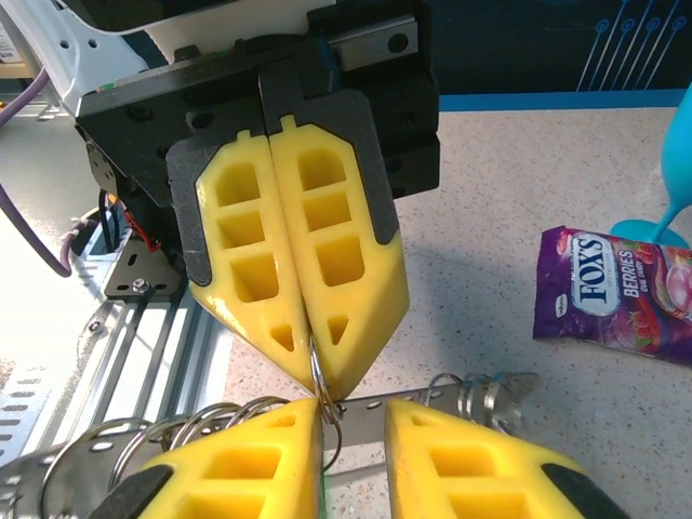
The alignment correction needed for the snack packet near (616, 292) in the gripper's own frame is 22 cm right and 10 cm down.
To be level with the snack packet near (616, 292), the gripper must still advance 23 cm.
